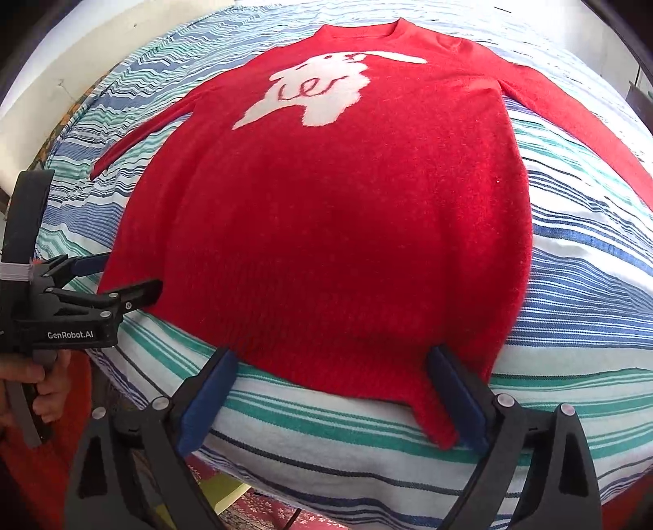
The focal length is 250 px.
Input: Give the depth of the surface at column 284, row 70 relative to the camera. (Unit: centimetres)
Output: 25.3
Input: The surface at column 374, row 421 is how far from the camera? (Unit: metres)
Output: 0.093
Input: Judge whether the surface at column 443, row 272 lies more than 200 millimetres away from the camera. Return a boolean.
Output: false
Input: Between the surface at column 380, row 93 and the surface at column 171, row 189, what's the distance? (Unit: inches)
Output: 8.2
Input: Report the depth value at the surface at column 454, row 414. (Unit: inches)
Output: 2.9
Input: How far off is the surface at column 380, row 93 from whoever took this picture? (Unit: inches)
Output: 7.1
